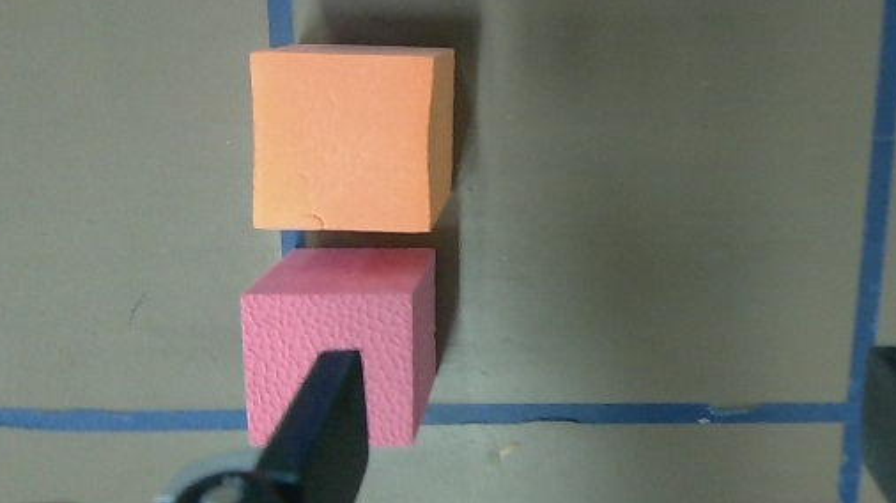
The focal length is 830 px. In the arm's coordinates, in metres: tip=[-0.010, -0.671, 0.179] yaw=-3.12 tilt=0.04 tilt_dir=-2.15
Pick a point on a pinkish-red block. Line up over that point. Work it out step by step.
Pinkish-red block: pixel (328, 298)
Spot straight below the gripper: (582, 178)
Offset right in the picture ~ -0.091 m
Offset up in the picture ~ -0.029 m
Picture right, in the arm's axes = (cos(yaw), sin(yaw)) = (cos(-3.12), sin(-3.12)) = (-1.000, -0.022)
Picture up, in the arm's axes = (-sin(yaw), cos(yaw)) = (0.022, -1.000)
Move = offset right * picture right + offset up * picture up = -0.091 * (-1.000, -0.022) + (-0.029) * (0.022, -1.000) = (0.090, 0.031) m
Goal = tip + move = (-0.010, -0.671) + (0.090, 0.031) = (0.080, -0.640) m
Length of the move = sqrt(0.090**2 + 0.031**2) = 0.095 m
Lined up to begin with (within 0.02 m)? 0.095 >= 0.02, so no
